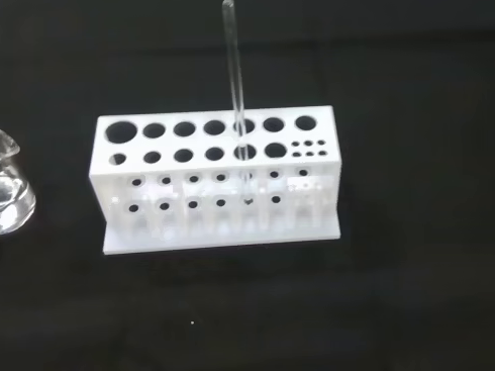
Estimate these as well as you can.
The true length of the rack, not its pixel size, is 9.0 inches.
The rod has a depth from the camera of 20.5 inches.
Along the camera's viewing axis, the rack is 23.1 inches out.
